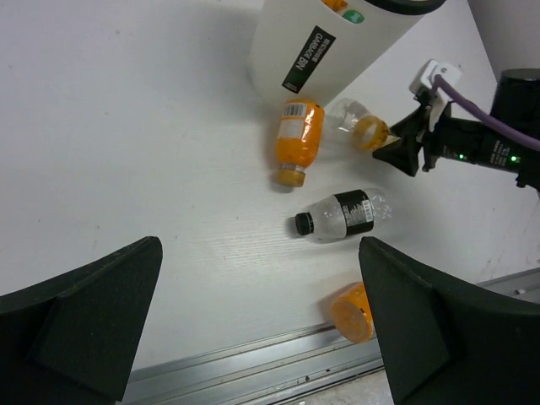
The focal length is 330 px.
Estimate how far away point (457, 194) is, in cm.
61.1
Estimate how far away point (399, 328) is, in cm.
10.3
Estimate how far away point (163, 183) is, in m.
0.434
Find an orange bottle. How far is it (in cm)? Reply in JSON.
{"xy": [351, 312], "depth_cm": 41.6}
